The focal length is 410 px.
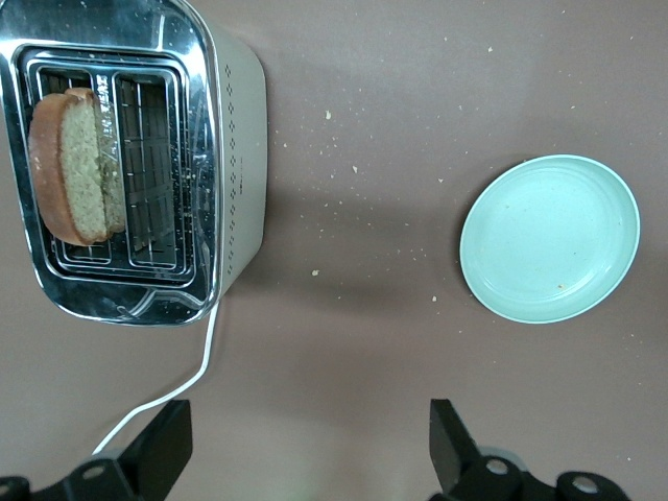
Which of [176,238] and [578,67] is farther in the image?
[578,67]

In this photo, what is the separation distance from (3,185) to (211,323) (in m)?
0.297

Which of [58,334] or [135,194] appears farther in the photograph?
[58,334]

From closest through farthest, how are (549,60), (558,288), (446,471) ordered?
(446,471), (549,60), (558,288)

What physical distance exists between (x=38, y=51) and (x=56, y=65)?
1.2cm

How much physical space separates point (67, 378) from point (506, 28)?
701 mm

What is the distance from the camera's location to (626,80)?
1.377ft

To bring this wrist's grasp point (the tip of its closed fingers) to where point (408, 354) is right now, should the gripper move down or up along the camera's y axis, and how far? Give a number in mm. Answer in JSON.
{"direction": "down", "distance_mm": 68}

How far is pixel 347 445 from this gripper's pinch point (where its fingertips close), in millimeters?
468

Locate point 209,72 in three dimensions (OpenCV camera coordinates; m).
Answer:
(-0.086, -0.122, 0.269)

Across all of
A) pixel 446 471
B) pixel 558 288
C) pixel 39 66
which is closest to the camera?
pixel 446 471

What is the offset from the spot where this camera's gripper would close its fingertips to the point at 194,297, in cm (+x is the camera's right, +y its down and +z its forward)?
(-10.2, -2.8, 15.5)

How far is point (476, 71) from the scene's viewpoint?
42.2cm

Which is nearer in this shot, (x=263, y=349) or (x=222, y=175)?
(x=222, y=175)

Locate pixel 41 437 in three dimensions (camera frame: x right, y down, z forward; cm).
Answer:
(-44.1, 27.2, 59.7)

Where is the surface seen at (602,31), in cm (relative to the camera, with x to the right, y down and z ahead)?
(26.9, -22.6, 40.7)

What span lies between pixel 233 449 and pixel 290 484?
0.105 m

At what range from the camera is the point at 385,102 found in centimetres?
43.6

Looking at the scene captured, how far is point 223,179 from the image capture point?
29.8 cm

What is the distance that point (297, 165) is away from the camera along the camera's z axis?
46.0cm

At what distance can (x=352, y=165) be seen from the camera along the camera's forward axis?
45.7 cm

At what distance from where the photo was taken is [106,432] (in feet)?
1.929

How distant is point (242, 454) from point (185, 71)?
1.740 ft

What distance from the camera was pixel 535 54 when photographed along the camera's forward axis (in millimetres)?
415

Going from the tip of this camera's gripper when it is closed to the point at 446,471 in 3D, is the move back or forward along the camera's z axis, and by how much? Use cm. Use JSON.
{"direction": "back", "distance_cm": 3.8}

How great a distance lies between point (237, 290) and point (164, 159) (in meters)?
0.211

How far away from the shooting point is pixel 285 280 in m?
0.503
